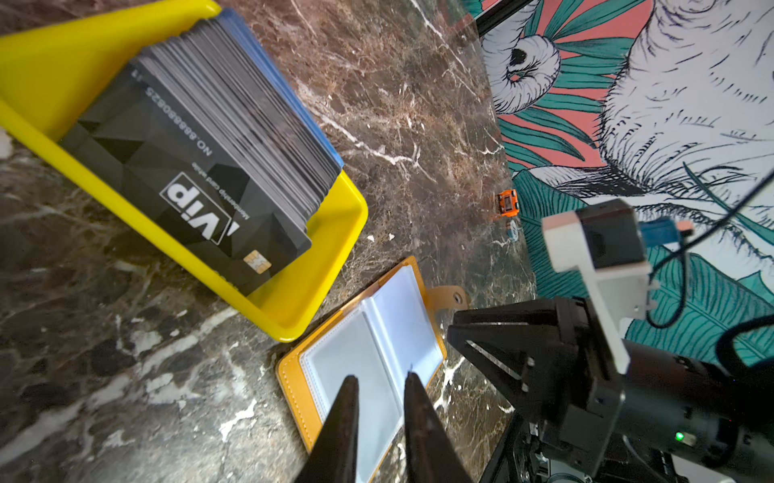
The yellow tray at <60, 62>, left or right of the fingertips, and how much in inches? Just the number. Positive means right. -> -4.2
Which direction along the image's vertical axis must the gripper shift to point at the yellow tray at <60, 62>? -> up
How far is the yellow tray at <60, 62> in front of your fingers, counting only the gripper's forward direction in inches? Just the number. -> 1.8
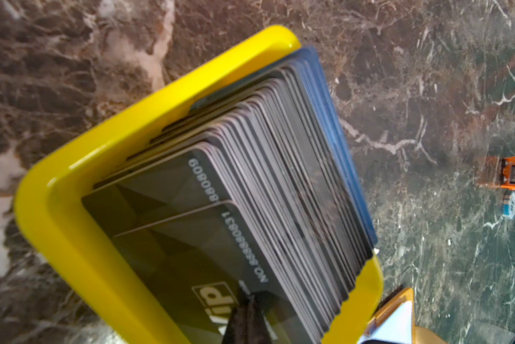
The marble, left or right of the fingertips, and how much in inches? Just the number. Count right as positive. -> -2.7
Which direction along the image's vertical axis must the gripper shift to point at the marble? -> up
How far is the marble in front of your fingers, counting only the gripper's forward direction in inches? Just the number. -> 1.3
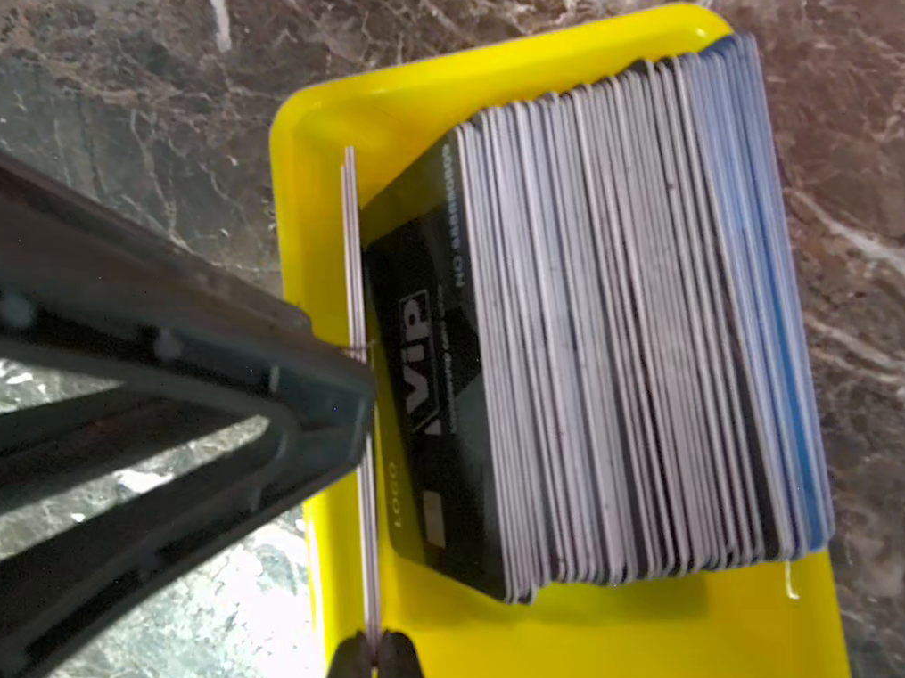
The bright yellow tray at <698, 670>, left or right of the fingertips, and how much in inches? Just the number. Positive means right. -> 2.7
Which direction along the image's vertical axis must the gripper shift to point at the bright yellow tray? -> down
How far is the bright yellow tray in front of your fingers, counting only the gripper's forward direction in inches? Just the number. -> 0.7
